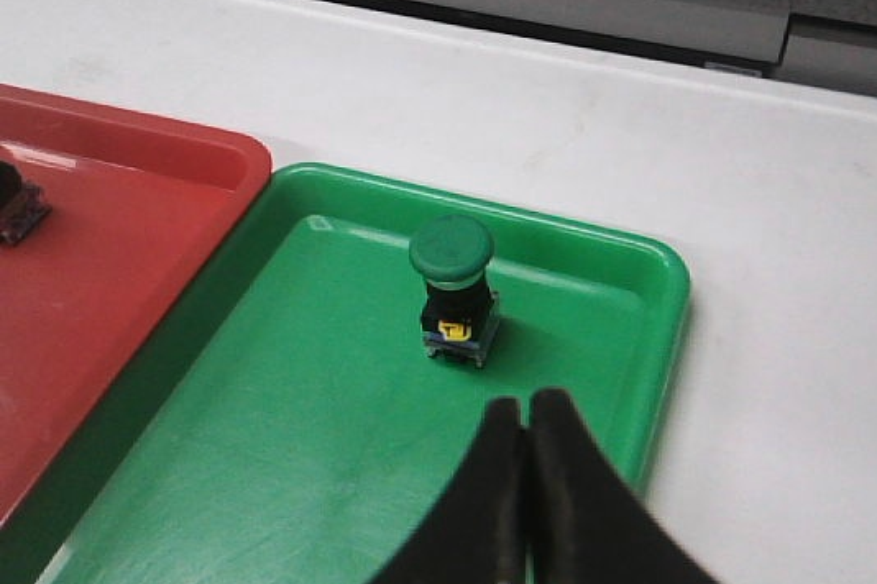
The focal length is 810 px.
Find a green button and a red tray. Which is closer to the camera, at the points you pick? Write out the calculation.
Green button: at (450, 250), depth: about 35.9 cm
Red tray: at (143, 189), depth: about 49.8 cm
Depths: 35.9 < 49.8
Answer: green button
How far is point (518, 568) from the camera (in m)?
0.074
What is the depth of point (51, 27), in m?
0.620
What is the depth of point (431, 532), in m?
0.078
